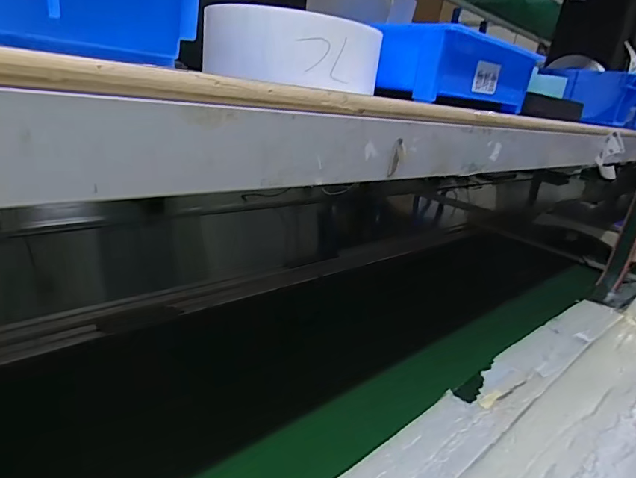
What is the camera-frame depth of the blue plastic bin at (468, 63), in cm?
46.7
